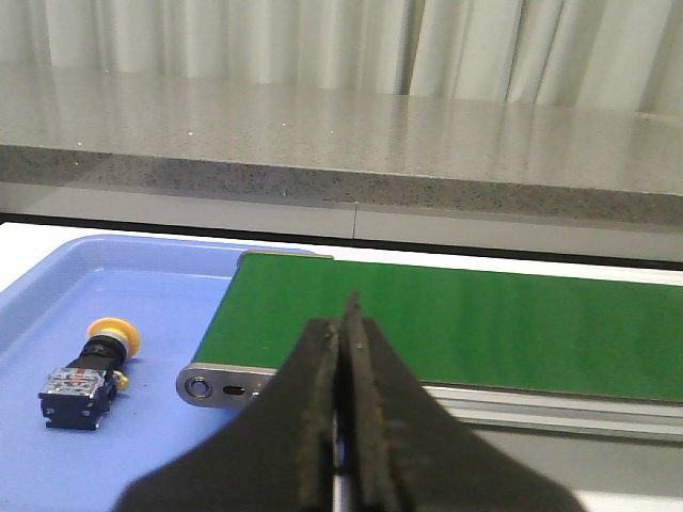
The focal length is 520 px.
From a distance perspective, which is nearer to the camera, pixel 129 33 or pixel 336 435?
pixel 336 435

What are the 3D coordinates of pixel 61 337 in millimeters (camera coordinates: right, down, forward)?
(-228, 85, 428)

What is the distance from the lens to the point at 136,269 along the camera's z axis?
0.535 m

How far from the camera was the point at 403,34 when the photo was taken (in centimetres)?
112.9

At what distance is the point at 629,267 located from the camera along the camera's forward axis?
64.9 cm

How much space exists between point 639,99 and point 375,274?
3.284ft

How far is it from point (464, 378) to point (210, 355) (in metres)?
0.152

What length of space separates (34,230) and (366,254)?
1.276 ft

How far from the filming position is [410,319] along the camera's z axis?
37.0cm

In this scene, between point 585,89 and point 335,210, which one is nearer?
point 335,210

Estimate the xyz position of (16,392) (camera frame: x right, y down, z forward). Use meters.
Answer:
(-0.229, 0.112, 0.370)

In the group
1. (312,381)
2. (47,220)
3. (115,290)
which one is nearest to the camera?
(312,381)

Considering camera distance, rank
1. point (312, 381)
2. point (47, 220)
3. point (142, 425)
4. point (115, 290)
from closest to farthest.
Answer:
point (312, 381), point (142, 425), point (115, 290), point (47, 220)

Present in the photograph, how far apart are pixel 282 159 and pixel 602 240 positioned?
1.296 feet

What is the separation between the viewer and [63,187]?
61.7 cm

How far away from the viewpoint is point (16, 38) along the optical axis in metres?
1.124

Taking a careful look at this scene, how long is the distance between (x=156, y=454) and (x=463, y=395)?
0.630 feet

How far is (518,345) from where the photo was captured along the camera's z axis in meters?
0.349

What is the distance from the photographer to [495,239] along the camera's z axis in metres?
0.635

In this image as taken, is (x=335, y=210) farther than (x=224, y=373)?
Yes

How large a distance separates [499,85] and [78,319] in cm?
98.4

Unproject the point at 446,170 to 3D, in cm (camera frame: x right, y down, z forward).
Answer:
(12.5, -7.5, 62.8)

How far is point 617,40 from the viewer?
1.135 m
